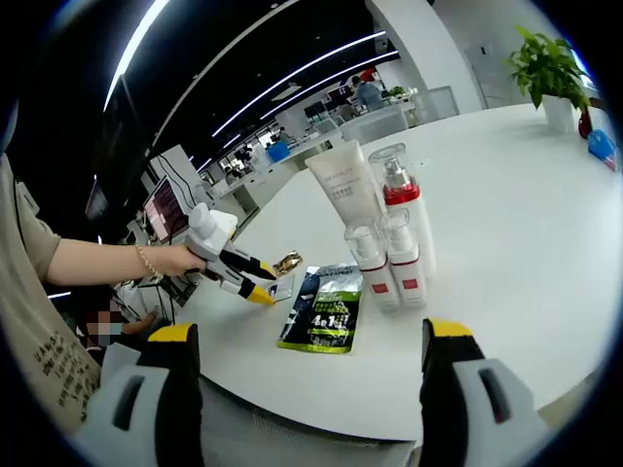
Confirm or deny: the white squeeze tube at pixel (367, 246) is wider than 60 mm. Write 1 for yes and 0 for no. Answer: 0
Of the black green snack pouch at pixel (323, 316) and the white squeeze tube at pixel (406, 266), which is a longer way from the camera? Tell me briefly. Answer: The black green snack pouch, I'd say.
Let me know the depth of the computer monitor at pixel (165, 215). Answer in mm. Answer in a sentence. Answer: I'd say 667 mm.
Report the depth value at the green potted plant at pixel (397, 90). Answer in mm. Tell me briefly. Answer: Roughly 3627 mm.
